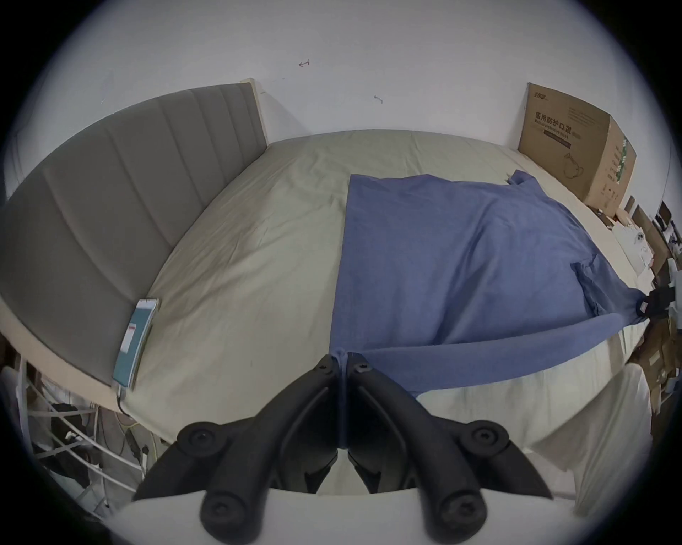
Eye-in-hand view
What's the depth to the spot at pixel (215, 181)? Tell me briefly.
It's about 19 inches away.

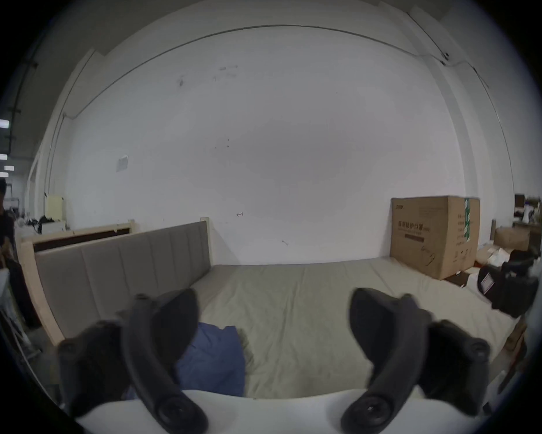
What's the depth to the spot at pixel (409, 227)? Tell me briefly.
It's about 37 inches away.

